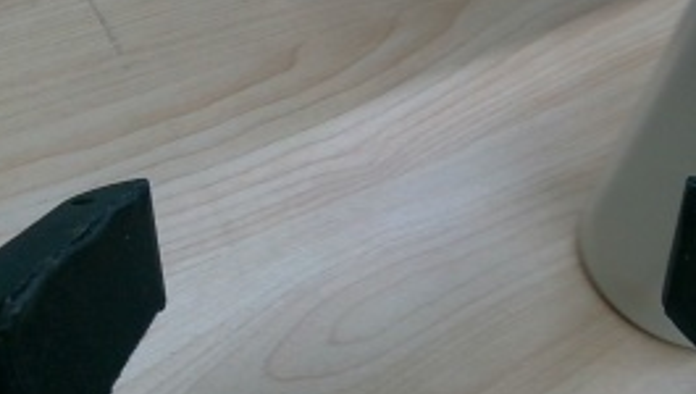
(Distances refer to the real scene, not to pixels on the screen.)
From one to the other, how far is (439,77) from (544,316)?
0.384 feet

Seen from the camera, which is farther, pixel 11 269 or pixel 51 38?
pixel 51 38

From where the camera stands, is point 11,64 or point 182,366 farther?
point 11,64

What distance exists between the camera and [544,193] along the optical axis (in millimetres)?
213

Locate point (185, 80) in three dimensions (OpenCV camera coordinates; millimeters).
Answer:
(-67, -48, 243)

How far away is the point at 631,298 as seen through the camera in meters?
0.17

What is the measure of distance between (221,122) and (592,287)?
15.1cm

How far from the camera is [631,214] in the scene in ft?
0.55

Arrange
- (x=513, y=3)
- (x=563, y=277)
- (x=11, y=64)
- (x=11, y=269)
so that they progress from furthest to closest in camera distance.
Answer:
(x=513, y=3), (x=11, y=64), (x=563, y=277), (x=11, y=269)

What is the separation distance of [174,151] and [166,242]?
41 millimetres

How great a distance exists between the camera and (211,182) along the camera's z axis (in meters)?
0.21

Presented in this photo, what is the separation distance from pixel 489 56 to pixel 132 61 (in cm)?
15.7

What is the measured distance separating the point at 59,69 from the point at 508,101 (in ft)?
0.62

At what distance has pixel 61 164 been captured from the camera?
213mm

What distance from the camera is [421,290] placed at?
0.610ft

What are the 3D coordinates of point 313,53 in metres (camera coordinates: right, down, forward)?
(-0.015, -0.063, 0.257)

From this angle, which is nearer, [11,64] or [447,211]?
[447,211]

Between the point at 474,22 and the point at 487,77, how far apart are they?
0.133 ft

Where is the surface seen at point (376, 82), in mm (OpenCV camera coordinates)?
(13, -49, 246)

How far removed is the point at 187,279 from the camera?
0.19m

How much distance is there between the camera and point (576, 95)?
0.813 feet

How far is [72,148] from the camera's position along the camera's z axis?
0.22m

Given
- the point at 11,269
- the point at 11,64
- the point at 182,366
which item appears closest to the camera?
the point at 11,269
